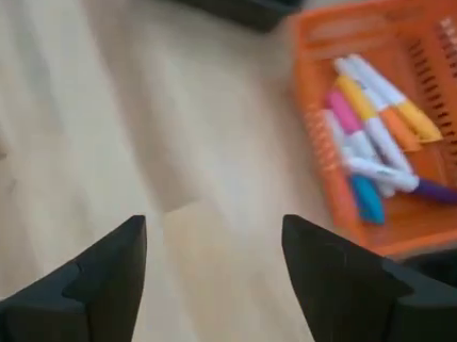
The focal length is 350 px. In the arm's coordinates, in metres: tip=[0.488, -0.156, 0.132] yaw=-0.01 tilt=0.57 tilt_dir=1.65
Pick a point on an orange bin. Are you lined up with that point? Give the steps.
Orange bin: pixel (393, 124)
Where the gripper would land: (207, 234)
Error right in the picture ≈ 0.131 m
Error up in the picture ≈ 0.075 m
Picture right, in the arm's axes = (cos(yaw), sin(yaw)) = (cos(-0.01), sin(-0.01)) = (1.000, -0.010)
Picture up, in the arm's axes = (-sin(yaw), cos(yaw)) = (0.010, 1.000)
Move = error right · picture right + error up · picture up = 0.131 · (1.000, -0.010) + 0.075 · (0.010, 1.000) = (0.132, 0.074) m
New position = tip + move = (0.488, -0.156) + (0.132, 0.074) = (0.620, -0.082) m
Length of the move = √(0.132² + 0.074²) = 0.151 m
Lined up (within 0.02 m)? 0.151 ≥ 0.02, so no
